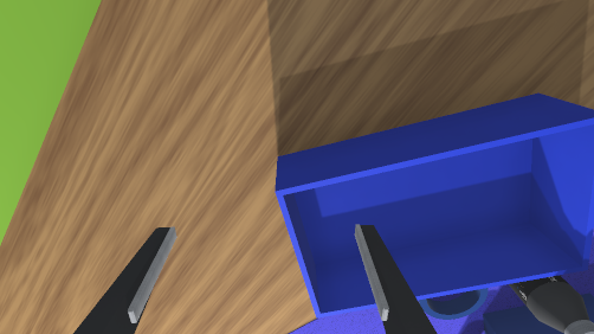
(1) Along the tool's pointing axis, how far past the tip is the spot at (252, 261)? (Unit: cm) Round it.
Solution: 24
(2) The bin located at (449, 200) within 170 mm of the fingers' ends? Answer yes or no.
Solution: no
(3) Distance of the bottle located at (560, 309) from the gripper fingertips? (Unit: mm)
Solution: 401
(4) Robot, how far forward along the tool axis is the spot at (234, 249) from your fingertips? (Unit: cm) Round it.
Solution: 24
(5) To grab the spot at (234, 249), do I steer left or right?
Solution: left
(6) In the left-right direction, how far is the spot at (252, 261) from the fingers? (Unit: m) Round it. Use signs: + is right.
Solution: -0.04
